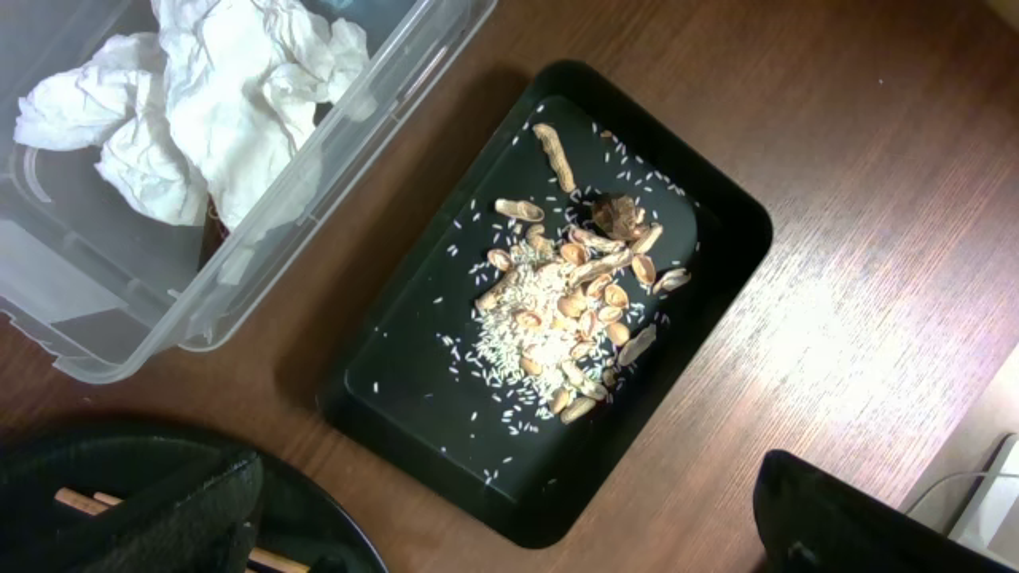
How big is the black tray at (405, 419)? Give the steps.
Physical size: about 28.0 cm
Edges: (424, 483), (671, 135)
Apparent size = sqrt((671 - 424)^2 + (483 - 135)^2) = 427 px
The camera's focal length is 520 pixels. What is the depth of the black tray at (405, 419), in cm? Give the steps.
Distance = focal length * physical size / apparent size = 520 * 28.0 / 427 = 34.1 cm
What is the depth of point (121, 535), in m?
0.06
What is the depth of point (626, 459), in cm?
37.6
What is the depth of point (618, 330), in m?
0.36
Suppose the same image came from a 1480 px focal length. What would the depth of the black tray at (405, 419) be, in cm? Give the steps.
Distance = focal length * physical size / apparent size = 1480 * 28.0 / 427 = 97.0 cm
